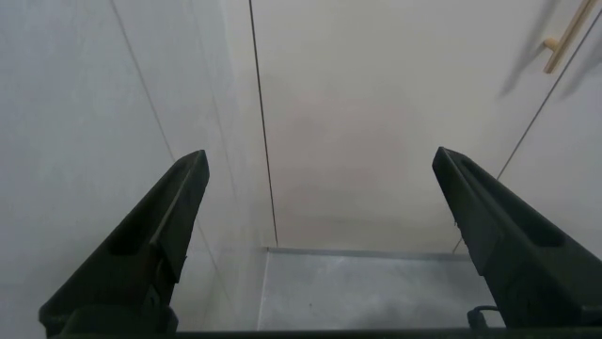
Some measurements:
Not the pixel distance, the real one: how far is the door at (x=376, y=122) from the floor at (x=358, y=292)? Round it. Don't use digits.
forty-one centimetres
If I'm looking through this camera, how far away is the door at (x=376, y=122)? Round it. Don't use digits.
forty-six centimetres
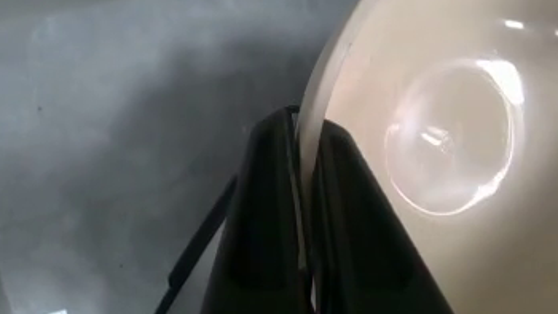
Not the pixel distance, the real one: how far is point (x=185, y=290) from point (x=209, y=150)? Round it. Don't use digits.
twenty-two centimetres
If I'm looking through this camera, how far away is point (x=270, y=75)? Round it. Don't use digits.
sixty-three centimetres
